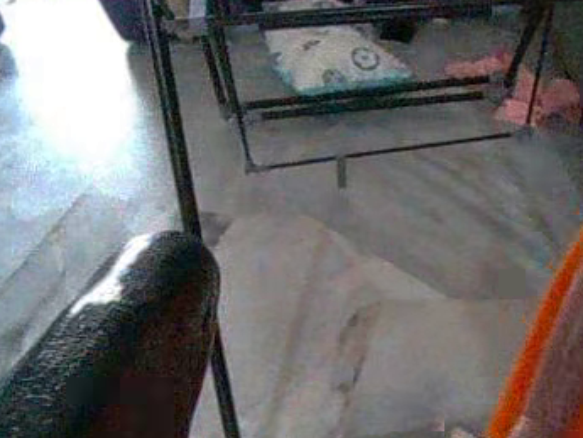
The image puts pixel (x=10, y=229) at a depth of 45.4 in.
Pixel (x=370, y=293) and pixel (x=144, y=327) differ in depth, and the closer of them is pixel (x=144, y=327).
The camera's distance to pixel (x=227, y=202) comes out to 45.0 in.
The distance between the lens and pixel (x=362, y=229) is 42.2 in.
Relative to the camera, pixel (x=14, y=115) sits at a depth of 54.0 in.
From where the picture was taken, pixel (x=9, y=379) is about 2.8 in away.
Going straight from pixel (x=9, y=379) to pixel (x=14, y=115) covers 55.2 in.
